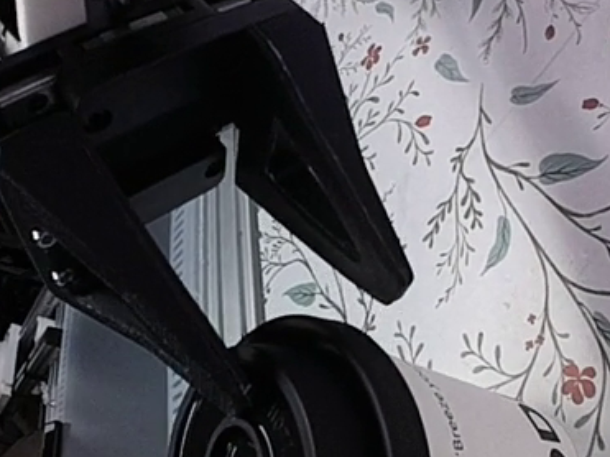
The spot at (403, 166): less than 0.1m from camera? True or false? -> False.
How far away from the viewer does the spot at (249, 392) sit? Report lengths in m. -> 0.120m.
whether the spot at (265, 10) is farther from the viewer than the spot at (278, 380)
True or false? -> True.
Determine whether the spot at (76, 5) is positioned at a distance of less than 0.2m from the camera. True or false? -> True.
Can you tell if the spot at (56, 51) is more than 0.2m away from the camera? True or false? -> False.
camera to the spot at (530, 9) distance pls
Report lengths in m. -> 0.254m.
